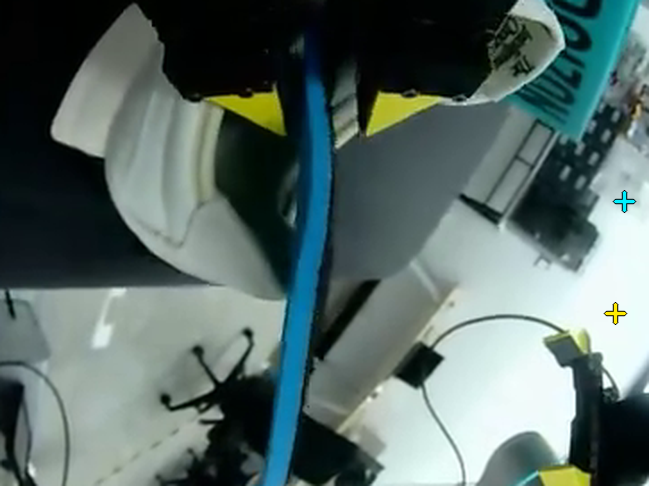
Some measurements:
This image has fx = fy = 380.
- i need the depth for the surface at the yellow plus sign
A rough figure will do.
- 7 feet
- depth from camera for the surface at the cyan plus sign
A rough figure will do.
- 7 feet
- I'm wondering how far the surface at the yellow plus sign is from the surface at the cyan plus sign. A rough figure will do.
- 3 feet
